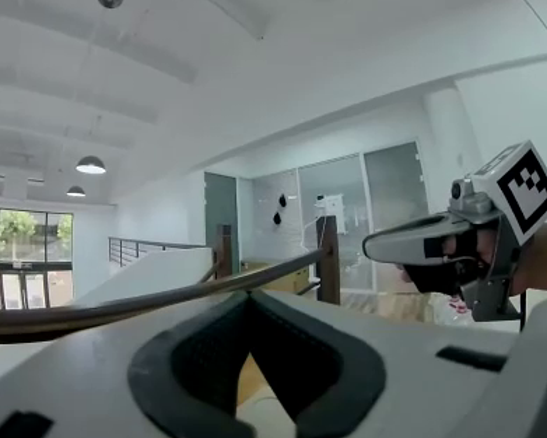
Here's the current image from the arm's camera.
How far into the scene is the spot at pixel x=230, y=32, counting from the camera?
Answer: 217.5cm.
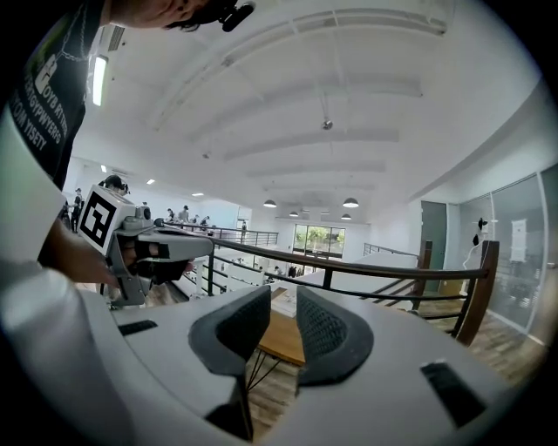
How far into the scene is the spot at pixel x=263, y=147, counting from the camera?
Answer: 395.2cm.
